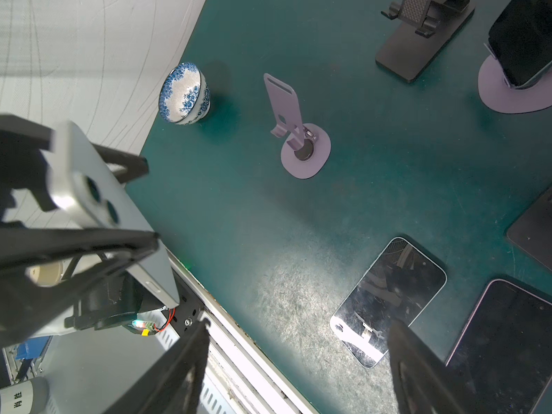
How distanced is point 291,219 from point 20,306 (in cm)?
28.4

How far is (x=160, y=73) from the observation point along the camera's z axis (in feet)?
2.005

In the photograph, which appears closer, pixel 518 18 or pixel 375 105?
pixel 518 18

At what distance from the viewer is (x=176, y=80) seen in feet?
1.652

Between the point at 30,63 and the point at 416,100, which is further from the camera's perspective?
the point at 30,63

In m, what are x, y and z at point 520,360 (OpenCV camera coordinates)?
(0.239, 0.141, 0.209)

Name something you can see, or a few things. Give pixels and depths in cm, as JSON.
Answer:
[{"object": "silver flat-edged smartphone", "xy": [76, 161], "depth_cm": 13.2}]

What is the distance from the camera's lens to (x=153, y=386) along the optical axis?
2.57 inches

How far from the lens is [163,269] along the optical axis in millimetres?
202

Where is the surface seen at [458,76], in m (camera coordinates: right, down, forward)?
(0.234, -0.156, 0.273)

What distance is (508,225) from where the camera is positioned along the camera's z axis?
231 millimetres

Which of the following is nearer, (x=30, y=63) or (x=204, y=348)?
(x=204, y=348)

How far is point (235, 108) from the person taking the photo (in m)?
0.469

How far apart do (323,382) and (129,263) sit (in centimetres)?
28.9

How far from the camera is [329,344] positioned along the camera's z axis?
1.028 ft

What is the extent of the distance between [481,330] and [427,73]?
0.978 ft

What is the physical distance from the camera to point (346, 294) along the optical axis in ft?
1.018

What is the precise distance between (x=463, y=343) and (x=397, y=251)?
108 mm
